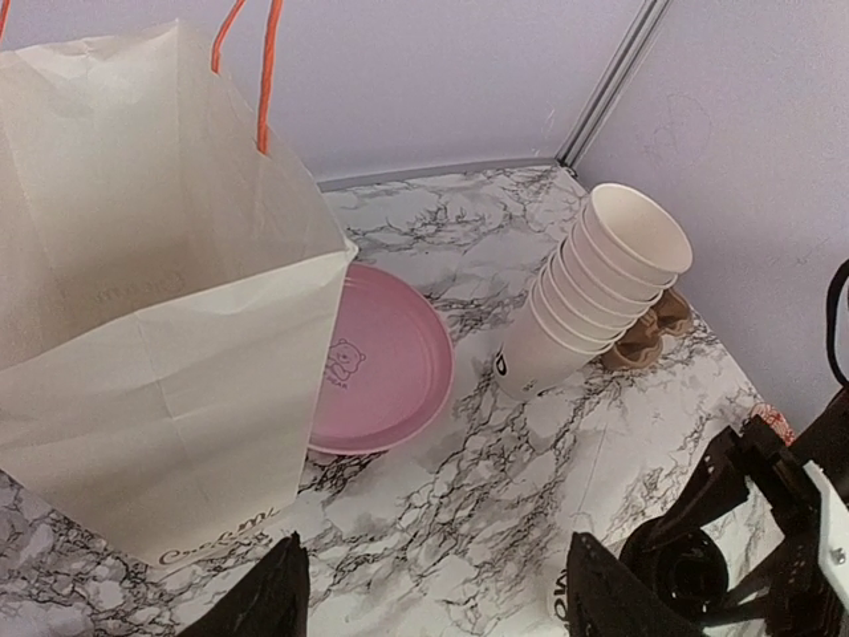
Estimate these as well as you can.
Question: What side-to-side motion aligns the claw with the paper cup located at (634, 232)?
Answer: Right by 0.154 meters

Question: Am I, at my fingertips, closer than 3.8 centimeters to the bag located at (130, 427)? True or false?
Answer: False

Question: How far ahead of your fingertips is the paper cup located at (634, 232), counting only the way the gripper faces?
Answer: Approx. 0.258 meters

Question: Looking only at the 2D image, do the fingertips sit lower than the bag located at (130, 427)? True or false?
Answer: True

